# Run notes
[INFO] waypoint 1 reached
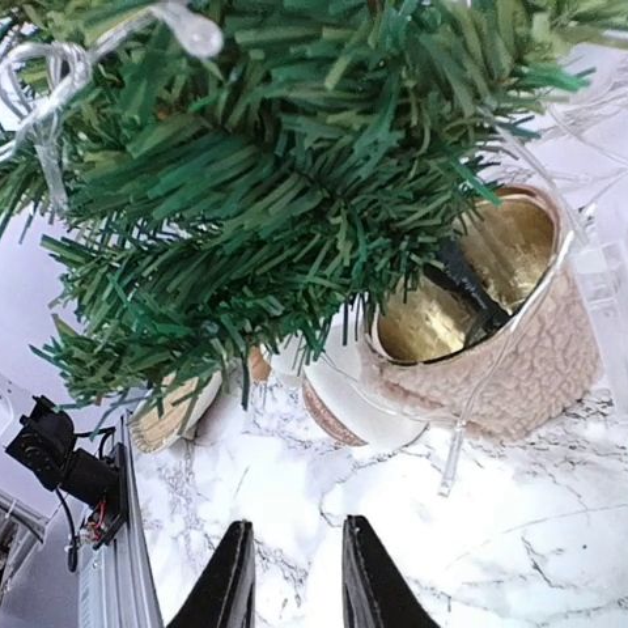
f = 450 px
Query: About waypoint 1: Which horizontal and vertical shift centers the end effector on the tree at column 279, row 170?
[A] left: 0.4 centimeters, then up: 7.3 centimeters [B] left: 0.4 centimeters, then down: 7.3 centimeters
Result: [A] left: 0.4 centimeters, then up: 7.3 centimeters
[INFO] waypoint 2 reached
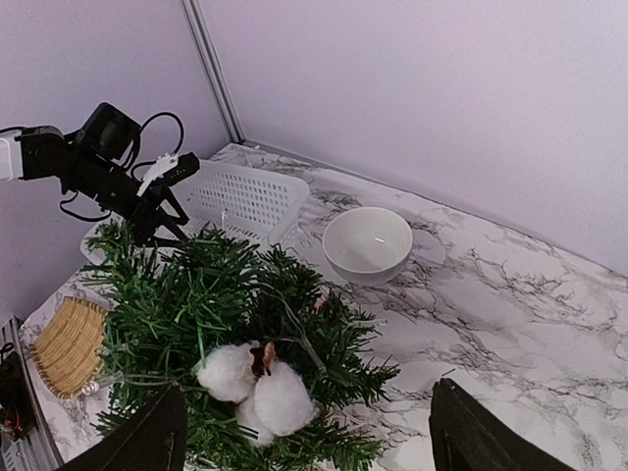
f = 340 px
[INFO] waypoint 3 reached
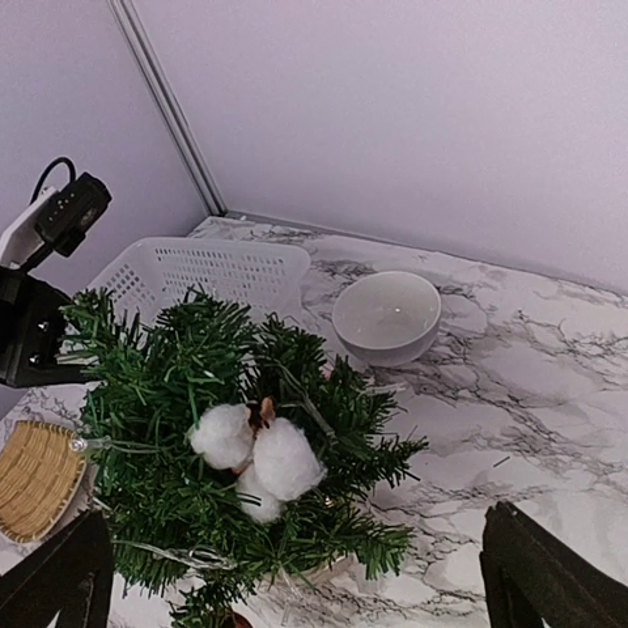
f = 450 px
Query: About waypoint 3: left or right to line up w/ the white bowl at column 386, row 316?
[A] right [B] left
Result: [A] right
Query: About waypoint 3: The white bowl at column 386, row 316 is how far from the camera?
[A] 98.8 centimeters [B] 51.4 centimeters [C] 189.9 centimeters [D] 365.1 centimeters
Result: [B] 51.4 centimeters
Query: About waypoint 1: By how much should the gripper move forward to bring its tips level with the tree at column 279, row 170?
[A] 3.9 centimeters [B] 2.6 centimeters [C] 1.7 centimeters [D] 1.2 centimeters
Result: [A] 3.9 centimeters
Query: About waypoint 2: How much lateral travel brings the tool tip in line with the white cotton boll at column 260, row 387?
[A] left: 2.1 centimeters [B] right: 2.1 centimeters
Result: [A] left: 2.1 centimeters
